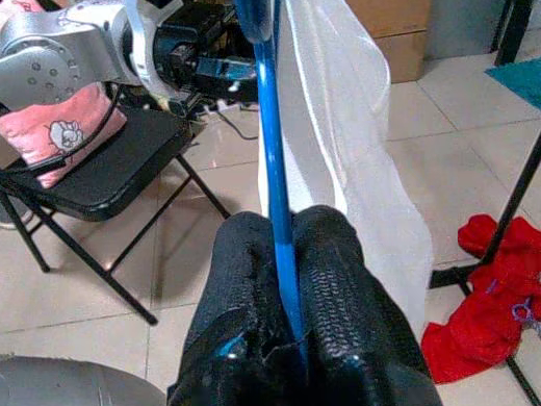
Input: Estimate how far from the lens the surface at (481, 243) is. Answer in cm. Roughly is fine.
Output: ~104 cm
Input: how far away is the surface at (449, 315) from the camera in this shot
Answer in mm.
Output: ~970 mm
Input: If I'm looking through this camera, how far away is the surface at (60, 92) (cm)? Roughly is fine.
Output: ~29 cm
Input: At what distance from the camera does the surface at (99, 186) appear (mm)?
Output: ~896 mm
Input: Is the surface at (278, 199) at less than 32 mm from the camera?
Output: No
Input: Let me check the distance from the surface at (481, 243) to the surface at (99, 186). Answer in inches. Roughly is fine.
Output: ~36 in
